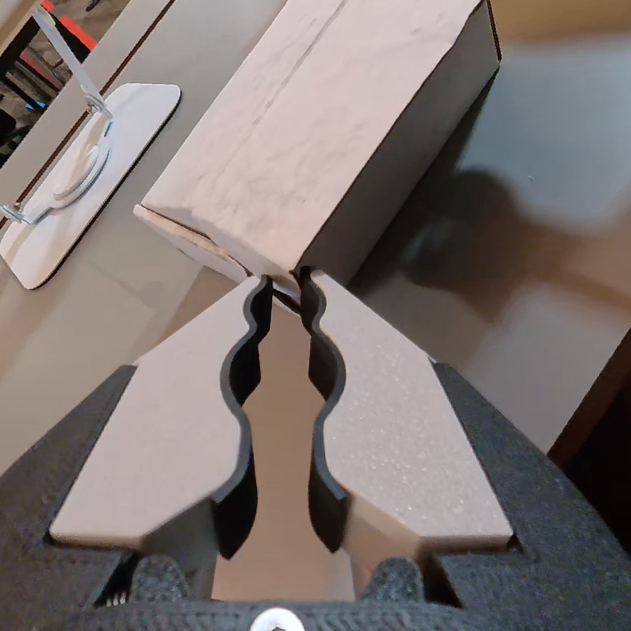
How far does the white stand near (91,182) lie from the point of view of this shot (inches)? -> 16.3 inches.
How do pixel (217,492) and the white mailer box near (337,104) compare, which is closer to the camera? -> Pixel (217,492).
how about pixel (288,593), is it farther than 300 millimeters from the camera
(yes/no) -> No.
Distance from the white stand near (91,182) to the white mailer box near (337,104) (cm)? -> 34.6 centimeters.
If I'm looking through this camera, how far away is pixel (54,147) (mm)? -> 542 millimeters.
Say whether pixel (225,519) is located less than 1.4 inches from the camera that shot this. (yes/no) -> No.
